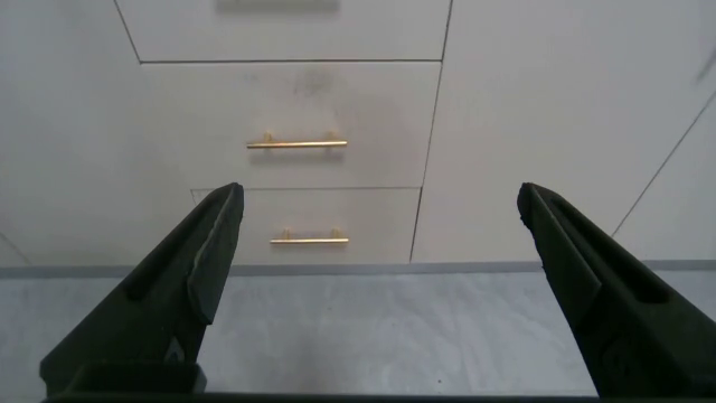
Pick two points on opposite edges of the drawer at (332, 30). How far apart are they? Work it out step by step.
True span ~ 39.0 cm
Opposite edges: (129, 30), (444, 30)
Span in pixels = 444 - 129 = 315 px
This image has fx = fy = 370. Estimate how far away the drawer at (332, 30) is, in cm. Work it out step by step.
Depth = focal length * true span / span in pixels = 370 * 39.0 / 315 = 45.8 cm
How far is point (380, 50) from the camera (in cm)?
47.4
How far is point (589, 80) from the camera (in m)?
0.510
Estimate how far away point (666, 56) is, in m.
0.486
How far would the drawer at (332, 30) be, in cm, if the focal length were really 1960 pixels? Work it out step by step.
Depth = focal length * true span / span in pixels = 1960 * 39.0 / 315 = 242.7 cm
